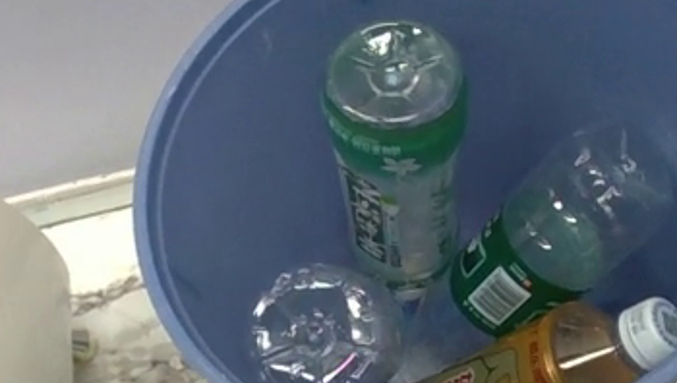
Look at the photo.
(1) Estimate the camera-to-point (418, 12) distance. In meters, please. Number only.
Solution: 0.41
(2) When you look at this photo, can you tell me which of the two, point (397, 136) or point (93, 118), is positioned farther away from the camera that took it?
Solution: point (93, 118)
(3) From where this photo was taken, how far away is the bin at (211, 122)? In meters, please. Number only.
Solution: 0.38
